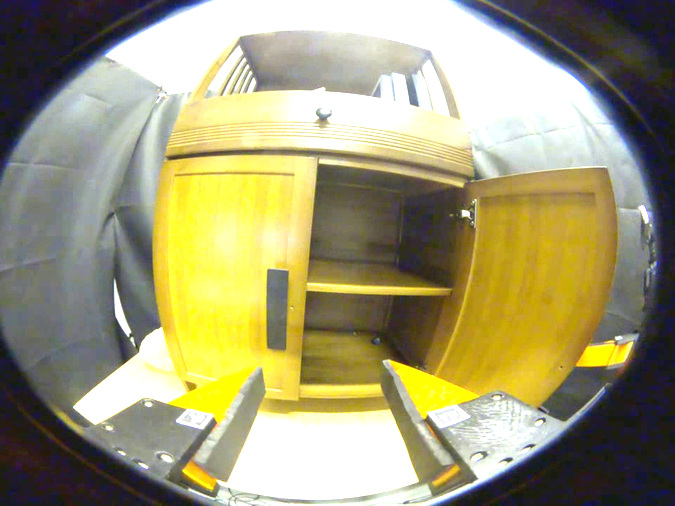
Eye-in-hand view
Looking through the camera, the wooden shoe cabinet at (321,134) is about 17 centimetres away.
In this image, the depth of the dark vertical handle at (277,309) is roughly 19 centimetres.
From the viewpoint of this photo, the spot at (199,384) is 19 centimetres away.
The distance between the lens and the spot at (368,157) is 18 centimetres.
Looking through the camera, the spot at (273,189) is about 17 centimetres away.
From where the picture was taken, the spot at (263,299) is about 19 centimetres away.
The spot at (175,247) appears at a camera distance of 16 centimetres.
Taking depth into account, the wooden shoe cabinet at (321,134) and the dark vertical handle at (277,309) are 18 centimetres apart.
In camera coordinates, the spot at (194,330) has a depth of 18 centimetres.
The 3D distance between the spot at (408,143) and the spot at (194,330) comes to 30 centimetres.
